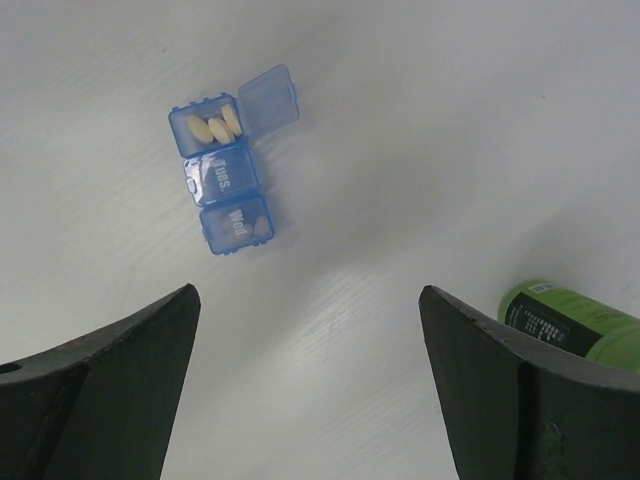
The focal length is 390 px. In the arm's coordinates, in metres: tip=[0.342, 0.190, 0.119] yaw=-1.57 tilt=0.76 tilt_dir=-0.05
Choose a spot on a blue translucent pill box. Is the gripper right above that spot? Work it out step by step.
Blue translucent pill box: at (223, 174)
Where the gripper would land: (305, 256)
Offset right in the image ≈ -0.047 m
Offset up in the image ≈ 0.050 m
Image right, in the arm's axes = (cos(yaw), sin(yaw)) = (cos(-1.57), sin(-1.57)) = (0.001, -1.000)
Image up, in the arm's axes = (-sin(yaw), cos(yaw)) = (1.000, 0.001)
Move = offset right × image right + offset up × image up = -0.047 × (0.001, -1.000) + 0.050 × (1.000, 0.001) = (0.050, 0.047) m
Goal = tip + move = (0.342, 0.190) + (0.050, 0.047) = (0.392, 0.237) m
Length of the move = √(0.050² + 0.047²) = 0.069 m
Lined up (within 0.02 m)? 0.069 ≥ 0.02, so no
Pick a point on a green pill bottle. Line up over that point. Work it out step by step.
Green pill bottle: at (567, 320)
Where the gripper would land: (305, 256)
Offset right in the image ≈ 0.134 m
Offset up in the image ≈ -0.025 m
Image right, in the arm's axes = (cos(yaw), sin(yaw)) = (cos(-1.57), sin(-1.57)) = (0.001, -1.000)
Image up, in the arm's axes = (-sin(yaw), cos(yaw)) = (1.000, 0.001)
Move = offset right × image right + offset up × image up = 0.134 × (0.001, -1.000) + (-0.025) × (1.000, 0.001) = (-0.025, -0.134) m
Goal = tip + move = (0.342, 0.190) + (-0.025, -0.134) = (0.317, 0.056) m
Length of the move = √((-0.025)² + (-0.134)²) = 0.136 m
Lined up before moving (within 0.02 m)? 0.136 ≥ 0.02, so no
